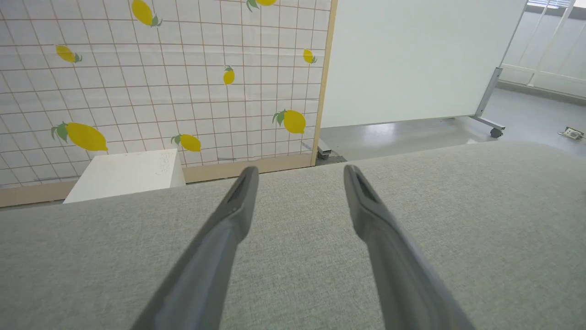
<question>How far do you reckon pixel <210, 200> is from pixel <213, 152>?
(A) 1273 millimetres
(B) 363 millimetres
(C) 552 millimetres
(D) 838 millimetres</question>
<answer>C</answer>
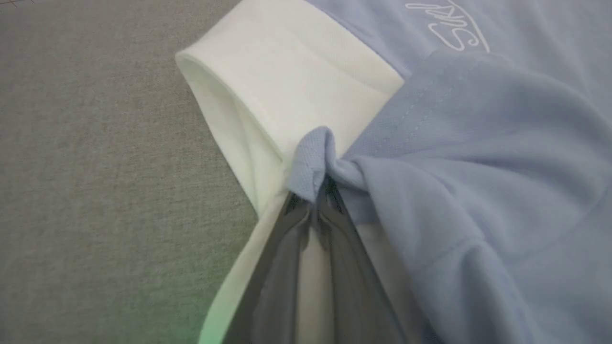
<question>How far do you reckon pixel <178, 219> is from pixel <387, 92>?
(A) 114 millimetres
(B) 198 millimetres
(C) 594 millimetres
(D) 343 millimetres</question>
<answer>A</answer>
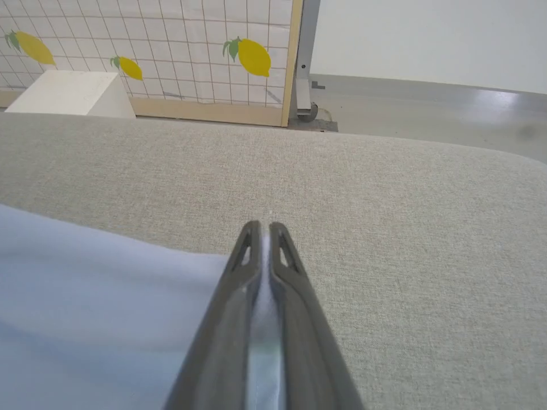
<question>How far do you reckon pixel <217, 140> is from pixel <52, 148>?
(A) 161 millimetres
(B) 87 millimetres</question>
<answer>A</answer>
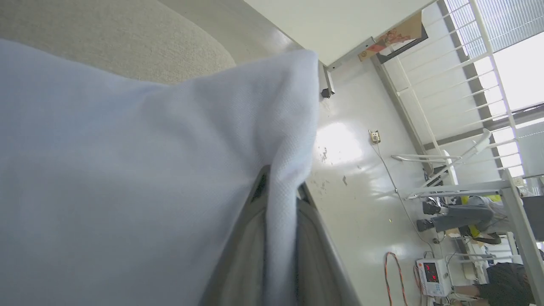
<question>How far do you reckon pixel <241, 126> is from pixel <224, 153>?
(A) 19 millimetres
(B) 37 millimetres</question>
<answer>A</answer>
